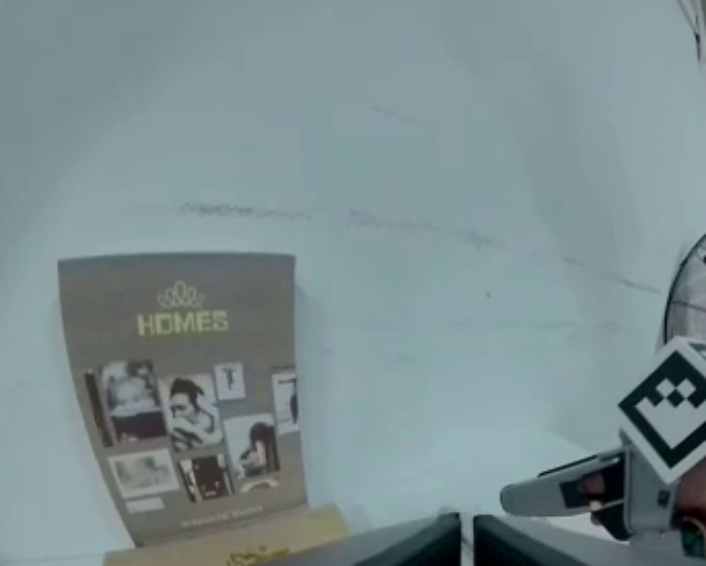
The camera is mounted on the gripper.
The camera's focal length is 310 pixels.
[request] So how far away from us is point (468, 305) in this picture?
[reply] about 362 mm
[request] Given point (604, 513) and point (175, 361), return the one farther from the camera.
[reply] point (175, 361)
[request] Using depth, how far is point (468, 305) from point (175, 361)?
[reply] about 303 mm
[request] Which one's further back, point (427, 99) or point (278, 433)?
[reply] point (427, 99)
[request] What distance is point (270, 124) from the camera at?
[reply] about 278 mm
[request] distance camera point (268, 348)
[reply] about 253 mm
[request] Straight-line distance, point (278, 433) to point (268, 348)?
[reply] about 76 mm
